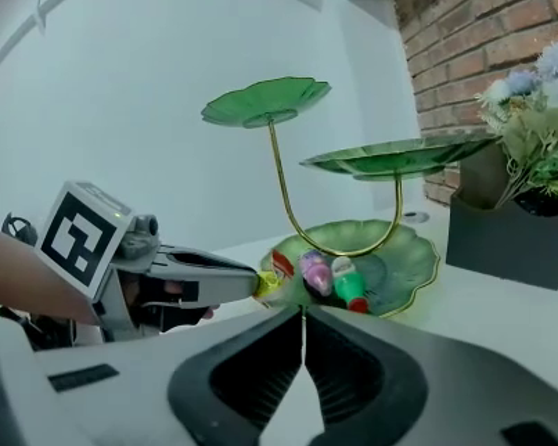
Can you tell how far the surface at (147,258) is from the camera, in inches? 6.9 in
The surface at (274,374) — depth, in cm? 8.5 cm
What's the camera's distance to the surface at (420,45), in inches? 15.4 in
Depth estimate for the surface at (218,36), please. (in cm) 59.5 cm
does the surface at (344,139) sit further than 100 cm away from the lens no
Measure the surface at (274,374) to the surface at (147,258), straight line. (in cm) 14.9 cm
